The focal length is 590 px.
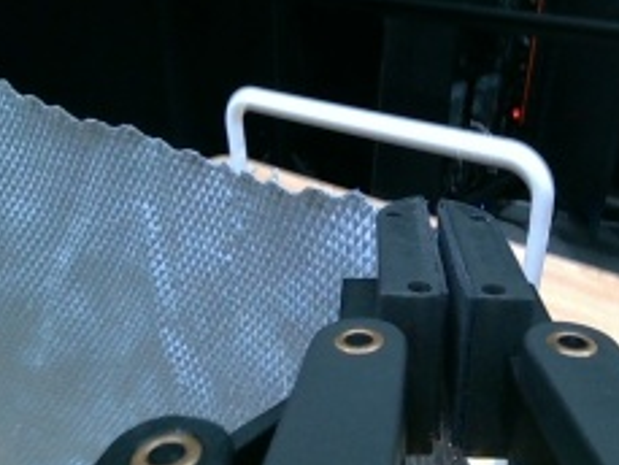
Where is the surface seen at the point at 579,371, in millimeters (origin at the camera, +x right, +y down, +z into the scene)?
(30, 15, 62)

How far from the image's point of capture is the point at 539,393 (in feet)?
0.21

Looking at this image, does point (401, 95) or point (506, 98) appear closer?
point (401, 95)

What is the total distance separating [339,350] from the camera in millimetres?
69

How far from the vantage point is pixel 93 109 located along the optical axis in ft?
4.37

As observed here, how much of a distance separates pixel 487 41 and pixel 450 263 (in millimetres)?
1889

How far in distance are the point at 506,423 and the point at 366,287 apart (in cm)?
2.9

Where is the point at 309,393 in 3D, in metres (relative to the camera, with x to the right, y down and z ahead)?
(0.000, 0.017, 0.062)

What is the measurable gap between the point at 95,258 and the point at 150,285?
2.4 cm

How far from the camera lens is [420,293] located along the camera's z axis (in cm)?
7.7

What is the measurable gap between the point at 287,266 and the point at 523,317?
7.0 centimetres

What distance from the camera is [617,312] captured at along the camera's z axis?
42.7 cm

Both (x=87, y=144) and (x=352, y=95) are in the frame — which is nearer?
(x=87, y=144)

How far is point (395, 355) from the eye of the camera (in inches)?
2.64

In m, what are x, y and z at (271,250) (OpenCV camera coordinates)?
(-0.008, 0.004, 0.140)

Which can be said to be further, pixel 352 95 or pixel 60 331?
pixel 352 95

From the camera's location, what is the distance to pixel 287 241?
135 millimetres

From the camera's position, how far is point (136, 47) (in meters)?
1.35

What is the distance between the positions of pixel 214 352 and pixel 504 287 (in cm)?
10.7

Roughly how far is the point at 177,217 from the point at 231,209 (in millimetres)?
25

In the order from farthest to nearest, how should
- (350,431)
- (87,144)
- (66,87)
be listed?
1. (66,87)
2. (87,144)
3. (350,431)

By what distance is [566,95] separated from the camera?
1.73 m

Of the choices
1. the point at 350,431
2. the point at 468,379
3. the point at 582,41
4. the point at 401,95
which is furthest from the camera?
the point at 401,95
